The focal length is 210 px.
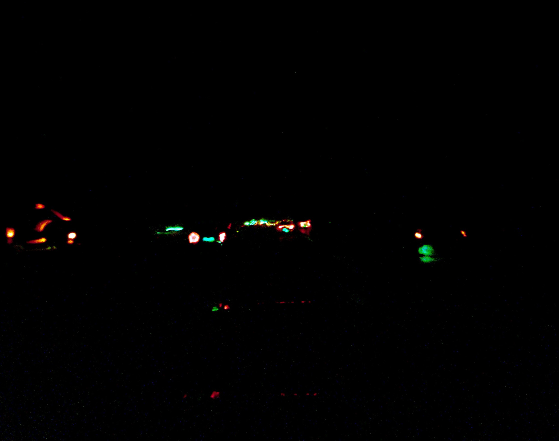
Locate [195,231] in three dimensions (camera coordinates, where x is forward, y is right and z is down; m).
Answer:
(8.21, -3.46, 0.49)

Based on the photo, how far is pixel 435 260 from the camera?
15.4ft

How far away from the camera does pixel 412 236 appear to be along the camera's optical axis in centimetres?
575

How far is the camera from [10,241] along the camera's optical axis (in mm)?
5155

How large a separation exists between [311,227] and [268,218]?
25137 millimetres

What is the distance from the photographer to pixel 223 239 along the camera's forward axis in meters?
8.35

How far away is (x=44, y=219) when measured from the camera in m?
6.00

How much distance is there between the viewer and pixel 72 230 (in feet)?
21.9

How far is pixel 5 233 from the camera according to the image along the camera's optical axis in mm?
5127

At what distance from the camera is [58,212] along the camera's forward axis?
6371 mm

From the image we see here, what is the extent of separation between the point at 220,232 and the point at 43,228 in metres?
4.96

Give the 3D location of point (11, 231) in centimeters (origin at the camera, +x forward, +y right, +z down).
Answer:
(520, -677, 30)

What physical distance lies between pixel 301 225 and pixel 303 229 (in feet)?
2.35

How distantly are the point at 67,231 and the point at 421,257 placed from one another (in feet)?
33.7

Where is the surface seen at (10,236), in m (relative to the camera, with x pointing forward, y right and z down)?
(5.19, -6.77, 0.42)

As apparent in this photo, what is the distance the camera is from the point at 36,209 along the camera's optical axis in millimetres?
5830
